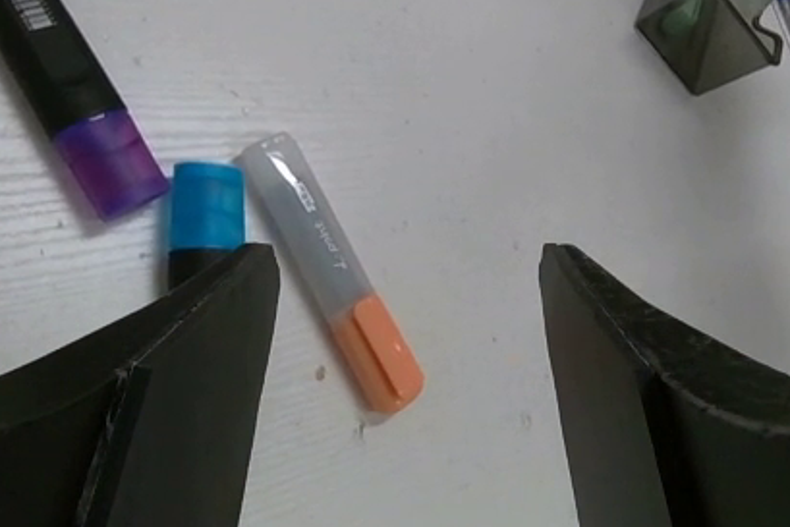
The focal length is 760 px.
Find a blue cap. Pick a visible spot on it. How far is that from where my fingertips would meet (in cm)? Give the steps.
Where the fingertips would meet: at (406, 257), depth ~ 14.9 cm
Blue cap: at (209, 192), depth ~ 26.8 cm
Forward = object depth - fingertip depth = 26.8 - 14.9 = 11.9 cm
Right of the fingertips ~ -7.5 cm
Down from the fingertips ~ -1.0 cm
Straight-line distance = sqrt(forward**2 + right**2 + down**2) = sqrt(11.9**2 + (-7.5)**2 + (-1.0)**2) = 14.1 cm
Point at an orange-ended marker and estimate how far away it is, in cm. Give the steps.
Pixel: (367, 336)
Edge pixels: (260, 140), (404, 405)
Span in the image = sqrt((404 - 260)**2 + (405 - 140)**2) = 302 px
Real span ~ 11.7 cm
Depth = focal length * real span / span in the image = 760 * 11.7 / 302 = 29.4 cm
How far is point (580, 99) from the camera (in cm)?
45.8
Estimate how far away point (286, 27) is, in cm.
33.4
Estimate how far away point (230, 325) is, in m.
0.12
